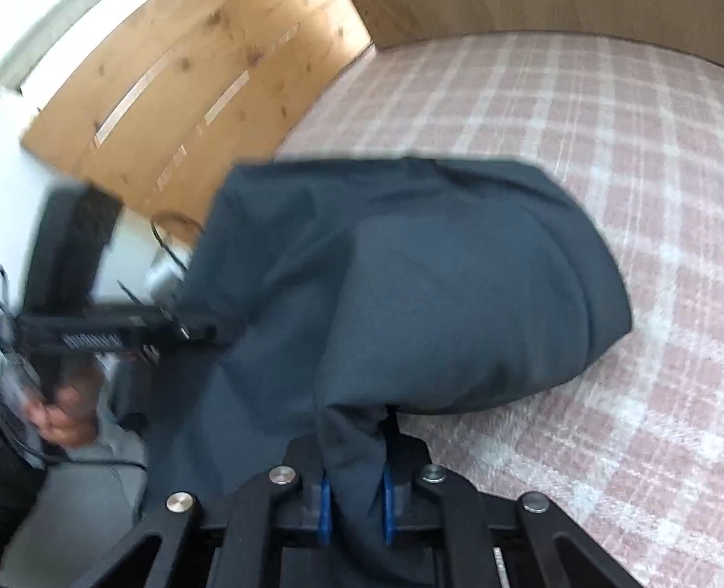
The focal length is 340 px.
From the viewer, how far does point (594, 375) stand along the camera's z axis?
0.109 m

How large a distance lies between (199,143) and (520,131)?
313mm

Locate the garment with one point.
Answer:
[410, 284]

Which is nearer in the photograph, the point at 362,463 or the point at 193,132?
the point at 362,463

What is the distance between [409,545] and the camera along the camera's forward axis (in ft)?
0.195

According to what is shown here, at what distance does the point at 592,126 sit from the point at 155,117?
0.385 metres

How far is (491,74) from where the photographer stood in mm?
219

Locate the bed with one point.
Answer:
(657, 229)

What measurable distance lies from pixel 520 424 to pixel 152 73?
43.0 cm

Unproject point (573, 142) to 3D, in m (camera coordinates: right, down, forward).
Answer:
(0.122, -0.091, 0.155)

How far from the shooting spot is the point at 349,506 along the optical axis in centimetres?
7.4

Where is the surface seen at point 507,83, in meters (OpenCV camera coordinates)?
(0.110, -0.162, 0.205)

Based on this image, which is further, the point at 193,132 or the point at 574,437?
the point at 193,132

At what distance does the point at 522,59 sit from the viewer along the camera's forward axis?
0.209 meters

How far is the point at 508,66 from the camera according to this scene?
213 millimetres

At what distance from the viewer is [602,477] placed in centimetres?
8.9

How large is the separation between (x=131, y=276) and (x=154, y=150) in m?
0.140

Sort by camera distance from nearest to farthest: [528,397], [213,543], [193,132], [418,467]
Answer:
[213,543] → [418,467] → [528,397] → [193,132]

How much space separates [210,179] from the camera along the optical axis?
329 mm
